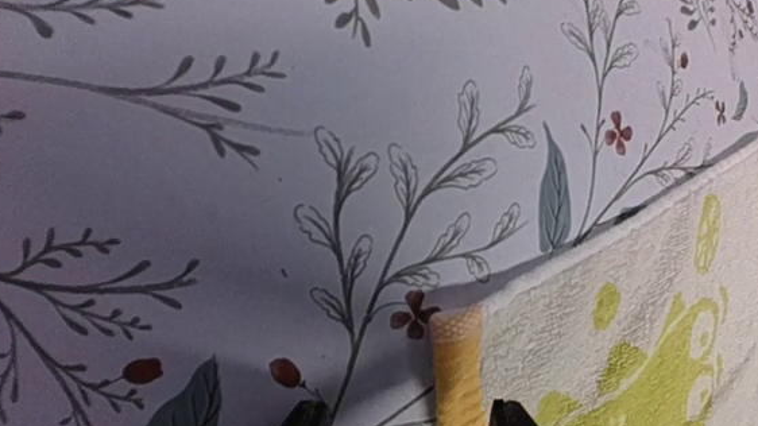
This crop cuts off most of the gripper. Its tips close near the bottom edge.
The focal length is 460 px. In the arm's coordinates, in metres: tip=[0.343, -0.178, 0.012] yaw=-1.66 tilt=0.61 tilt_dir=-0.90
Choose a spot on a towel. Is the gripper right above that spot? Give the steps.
Towel: at (664, 349)
Where the gripper would land: (387, 400)
Error right in the image ≈ 0.118 m
Error up in the image ≈ -0.014 m (measured in the arm's xy plane; from this camera angle, the point appears above the landing spot)
Image right, in the arm's axes = (cos(yaw), sin(yaw)) = (cos(-1.66), sin(-1.66)) = (-0.089, -0.996)
Image up, in the arm's axes = (-sin(yaw), cos(yaw)) = (0.996, -0.089)
Move = error right × image right + error up × image up = 0.118 × (-0.089, -0.996) + (-0.014) × (0.996, -0.089) = (-0.024, -0.116) m
New position = tip + move = (0.343, -0.178) + (-0.024, -0.116) = (0.319, -0.294) m
Length of the move = √((-0.024)² + (-0.116)²) = 0.118 m
Lined up (within 0.02 m)? 0.118 ≥ 0.02, so no
